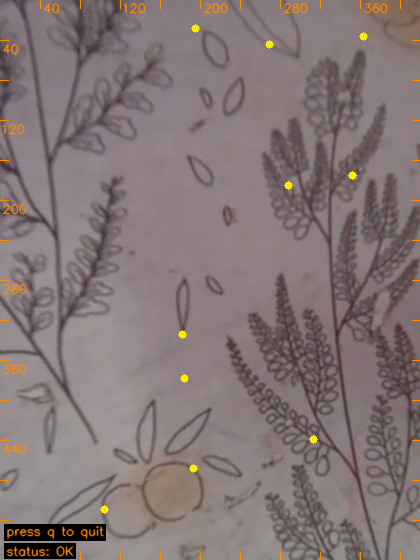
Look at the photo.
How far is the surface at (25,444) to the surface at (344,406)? Taking depth into account, the surface at (25,444) and the surface at (344,406) are 2.1 inches apart.
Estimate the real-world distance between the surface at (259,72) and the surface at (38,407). The straight-line distance between the surface at (259,72) and the surface at (38,407) is 2.7 inches.
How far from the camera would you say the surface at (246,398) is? The scene depth at the surface at (246,398) is 3.6 inches.
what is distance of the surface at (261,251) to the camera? Relative to the camera, the surface at (261,251) sits at a depth of 3.8 inches.
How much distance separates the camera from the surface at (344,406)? The surface at (344,406) lies at roughly 3.6 inches from the camera.
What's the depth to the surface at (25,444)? From the lens, the surface at (25,444) is about 3.6 inches away.
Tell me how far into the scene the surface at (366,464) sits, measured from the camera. In camera coordinates, the surface at (366,464) has a depth of 3.5 inches.
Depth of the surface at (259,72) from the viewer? In this image, the depth of the surface at (259,72) is roughly 4.0 inches.
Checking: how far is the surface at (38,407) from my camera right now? The distance between the camera and the surface at (38,407) comes out to 3.7 inches.
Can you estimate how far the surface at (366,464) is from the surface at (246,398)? From the surface at (246,398) to the surface at (366,464) it is 1.0 inches.
